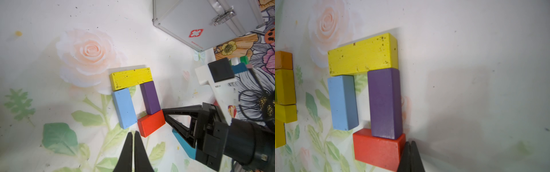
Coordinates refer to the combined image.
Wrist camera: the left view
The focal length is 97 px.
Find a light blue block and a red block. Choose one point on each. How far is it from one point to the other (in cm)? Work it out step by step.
Light blue block: pixel (124, 108), depth ≈ 16.7 cm
Red block: pixel (151, 122), depth ≈ 19.1 cm
Gap across the image ≈ 6.0 cm
Depth gap = 19.1 − 16.7 = 2.4 cm
Total distance = √(gap across the image² + depth gap²) = √(6.0² + 2.4²) = 6.5 cm
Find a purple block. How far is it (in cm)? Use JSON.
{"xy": [150, 97], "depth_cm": 20.1}
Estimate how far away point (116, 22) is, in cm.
20.7
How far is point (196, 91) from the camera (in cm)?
32.5
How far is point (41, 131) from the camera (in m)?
0.119
